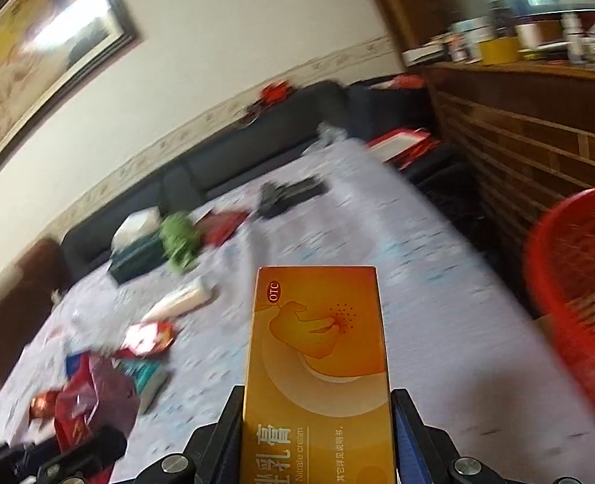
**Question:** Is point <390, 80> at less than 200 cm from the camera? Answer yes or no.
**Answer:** yes

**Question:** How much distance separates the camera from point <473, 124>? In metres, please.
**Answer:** Roughly 0.881 m from the viewpoint.

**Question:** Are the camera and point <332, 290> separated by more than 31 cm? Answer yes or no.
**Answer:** no

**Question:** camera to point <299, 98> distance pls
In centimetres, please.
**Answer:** 159.1 cm.

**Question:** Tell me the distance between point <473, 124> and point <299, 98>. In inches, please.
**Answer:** About 36.2 in.

